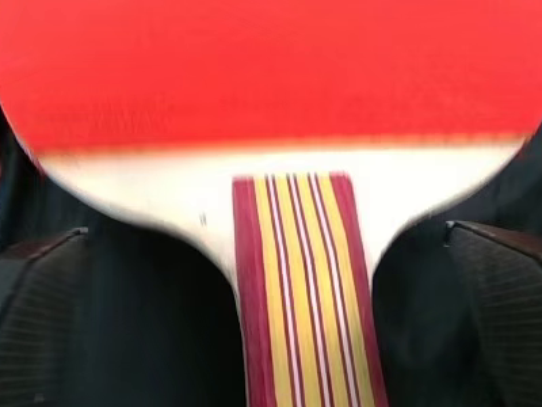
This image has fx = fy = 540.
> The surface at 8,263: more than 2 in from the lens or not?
Yes.
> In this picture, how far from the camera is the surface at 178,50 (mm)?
131 mm.
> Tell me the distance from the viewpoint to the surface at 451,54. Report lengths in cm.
14.3 cm.
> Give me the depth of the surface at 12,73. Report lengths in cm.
12.2 cm.
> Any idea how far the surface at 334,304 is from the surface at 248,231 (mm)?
23 mm.
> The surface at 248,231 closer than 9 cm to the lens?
No.
